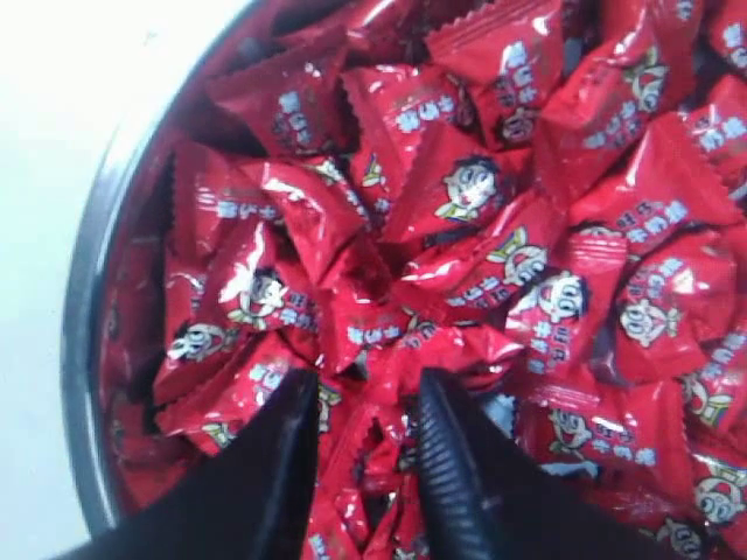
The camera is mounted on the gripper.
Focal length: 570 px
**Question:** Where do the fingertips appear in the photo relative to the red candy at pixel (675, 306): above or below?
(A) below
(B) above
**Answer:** A

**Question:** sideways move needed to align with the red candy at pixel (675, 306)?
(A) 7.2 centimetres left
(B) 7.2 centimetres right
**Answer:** B

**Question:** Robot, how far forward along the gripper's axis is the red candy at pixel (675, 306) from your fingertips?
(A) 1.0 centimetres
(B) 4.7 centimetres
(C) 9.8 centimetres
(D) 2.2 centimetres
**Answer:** D

